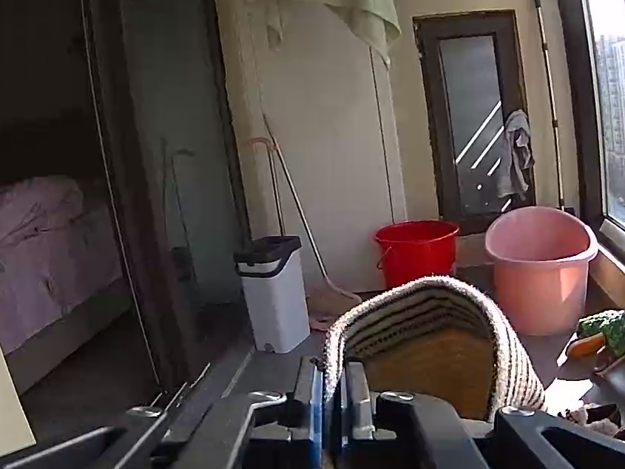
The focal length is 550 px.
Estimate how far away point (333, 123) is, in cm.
223.1
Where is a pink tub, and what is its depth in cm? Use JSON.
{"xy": [524, 271], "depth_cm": 175.4}
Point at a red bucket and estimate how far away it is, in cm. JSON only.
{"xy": [421, 248], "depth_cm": 202.0}
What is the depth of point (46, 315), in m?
1.823
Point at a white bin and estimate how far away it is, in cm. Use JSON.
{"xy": [268, 264], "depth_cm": 187.9}
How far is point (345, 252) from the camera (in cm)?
235.9
